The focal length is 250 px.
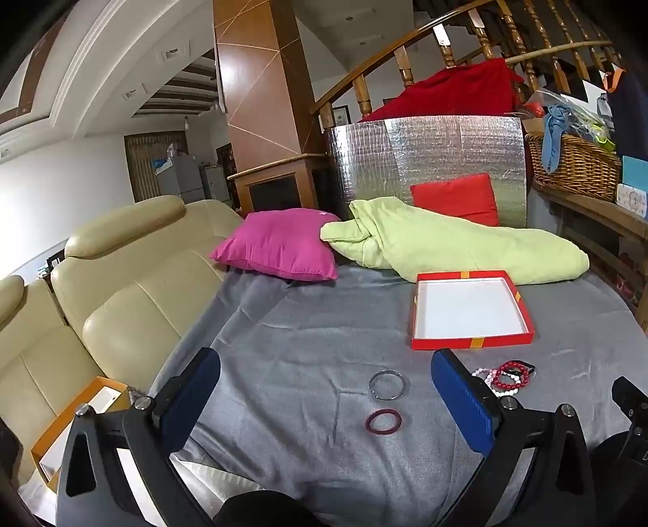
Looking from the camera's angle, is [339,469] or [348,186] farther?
[348,186]

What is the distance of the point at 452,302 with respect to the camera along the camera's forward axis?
21.65 inches

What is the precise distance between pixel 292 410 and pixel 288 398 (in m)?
0.03

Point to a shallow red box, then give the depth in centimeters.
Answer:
(471, 340), 40.3 centimeters

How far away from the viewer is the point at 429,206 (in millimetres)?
1070

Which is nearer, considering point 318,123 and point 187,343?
point 187,343

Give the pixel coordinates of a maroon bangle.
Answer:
(383,423)

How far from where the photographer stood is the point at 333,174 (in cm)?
121.8

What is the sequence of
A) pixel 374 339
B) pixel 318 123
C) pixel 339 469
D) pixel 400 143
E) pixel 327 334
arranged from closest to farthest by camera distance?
pixel 339 469, pixel 374 339, pixel 327 334, pixel 400 143, pixel 318 123

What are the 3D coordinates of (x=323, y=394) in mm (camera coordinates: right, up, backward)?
(0, -204, -402)

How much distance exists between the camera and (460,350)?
16.31 inches

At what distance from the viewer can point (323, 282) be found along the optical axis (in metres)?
0.82

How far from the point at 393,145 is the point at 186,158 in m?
4.15

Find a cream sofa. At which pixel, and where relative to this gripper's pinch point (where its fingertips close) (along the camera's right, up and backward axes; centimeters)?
[121, 292], offset (-56.9, -0.5, -39.9)

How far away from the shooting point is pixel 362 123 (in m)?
1.04

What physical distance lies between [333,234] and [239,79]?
3.309 ft

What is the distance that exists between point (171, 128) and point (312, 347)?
5.54 metres

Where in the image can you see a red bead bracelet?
(515,378)

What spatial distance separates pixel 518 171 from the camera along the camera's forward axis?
32.88 inches

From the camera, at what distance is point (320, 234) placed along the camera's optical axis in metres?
0.78

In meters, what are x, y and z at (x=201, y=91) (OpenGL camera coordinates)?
(-2.244, 3.431, -3.181)

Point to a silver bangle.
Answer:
(386, 385)

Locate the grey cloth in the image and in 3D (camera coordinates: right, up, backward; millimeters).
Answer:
(283, 365), at (-83, -182, -491)
